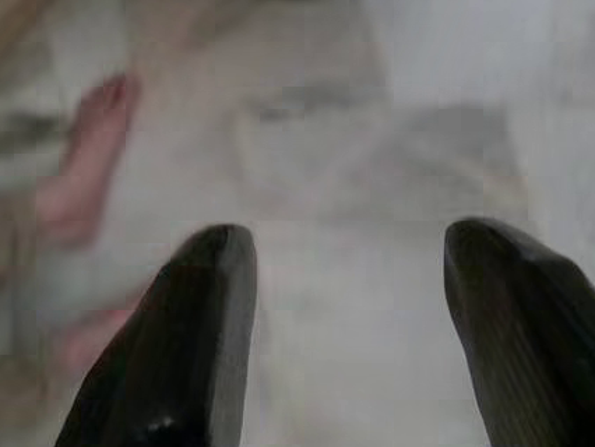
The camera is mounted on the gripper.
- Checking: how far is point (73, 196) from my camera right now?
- 70.0 centimetres from the camera.
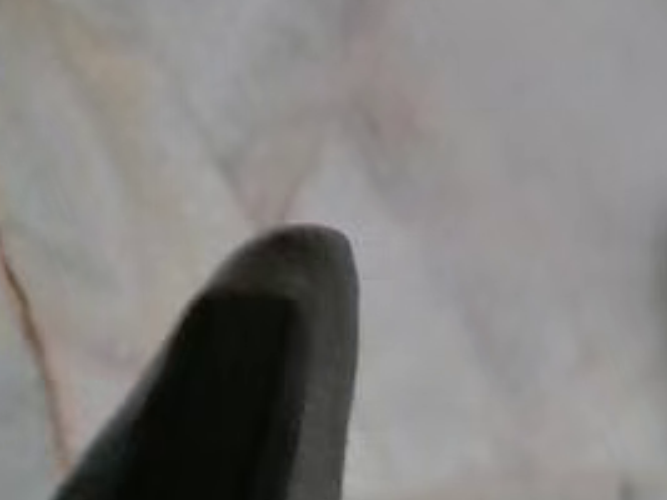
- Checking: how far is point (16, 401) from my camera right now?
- 79.2 centimetres from the camera.
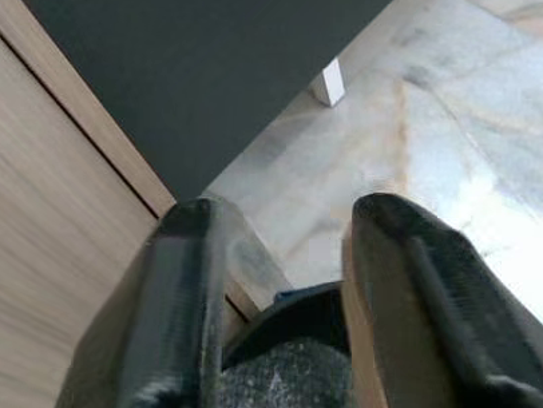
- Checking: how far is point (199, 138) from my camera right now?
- 57.9 centimetres from the camera.
